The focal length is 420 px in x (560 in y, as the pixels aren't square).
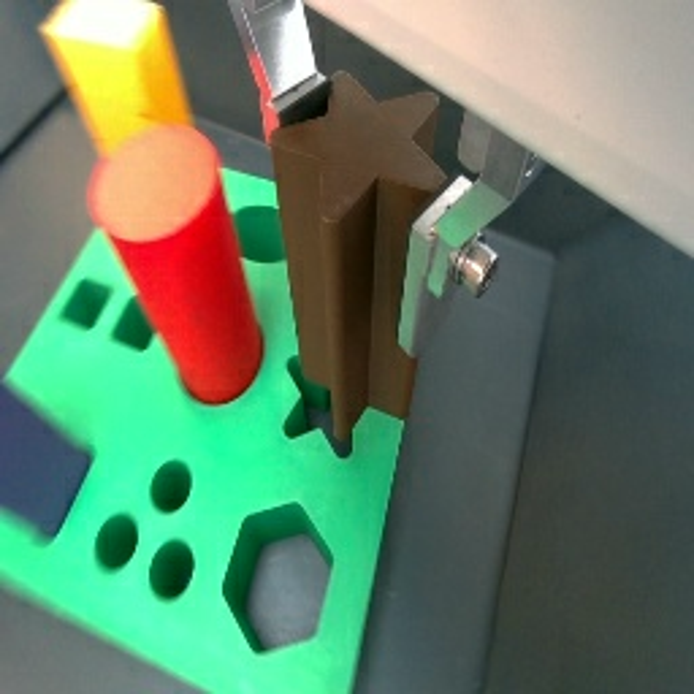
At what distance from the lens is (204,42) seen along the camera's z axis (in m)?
0.362

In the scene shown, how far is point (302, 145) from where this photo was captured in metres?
0.132

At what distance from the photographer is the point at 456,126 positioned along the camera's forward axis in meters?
0.319

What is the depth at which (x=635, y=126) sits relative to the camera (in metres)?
0.060

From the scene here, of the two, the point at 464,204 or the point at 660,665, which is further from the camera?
the point at 660,665

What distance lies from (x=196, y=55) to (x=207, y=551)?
323 millimetres

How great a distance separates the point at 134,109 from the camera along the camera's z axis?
23.1cm

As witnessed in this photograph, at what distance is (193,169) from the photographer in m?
0.169

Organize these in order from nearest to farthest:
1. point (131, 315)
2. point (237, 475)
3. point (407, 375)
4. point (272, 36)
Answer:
1. point (272, 36)
2. point (407, 375)
3. point (237, 475)
4. point (131, 315)

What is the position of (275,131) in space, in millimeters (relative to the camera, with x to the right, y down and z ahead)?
(-21, -53, 137)

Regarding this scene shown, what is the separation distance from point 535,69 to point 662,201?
0.024 m

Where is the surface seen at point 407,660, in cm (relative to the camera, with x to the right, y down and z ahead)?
(3.8, 12.9, 23.1)

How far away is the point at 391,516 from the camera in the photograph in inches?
10.31

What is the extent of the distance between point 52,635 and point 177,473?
10.2 centimetres

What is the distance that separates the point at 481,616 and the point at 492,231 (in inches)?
8.76

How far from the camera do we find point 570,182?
11.93 inches

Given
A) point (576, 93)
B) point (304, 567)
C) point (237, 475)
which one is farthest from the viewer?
point (304, 567)

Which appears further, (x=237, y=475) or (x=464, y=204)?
(x=237, y=475)

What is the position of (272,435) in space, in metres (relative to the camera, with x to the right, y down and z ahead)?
(-0.036, 0.036, 0.231)

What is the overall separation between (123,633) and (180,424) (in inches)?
3.12

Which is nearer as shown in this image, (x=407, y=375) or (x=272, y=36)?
(x=272, y=36)

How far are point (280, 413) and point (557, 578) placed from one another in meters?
0.160

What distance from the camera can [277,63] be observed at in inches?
5.25
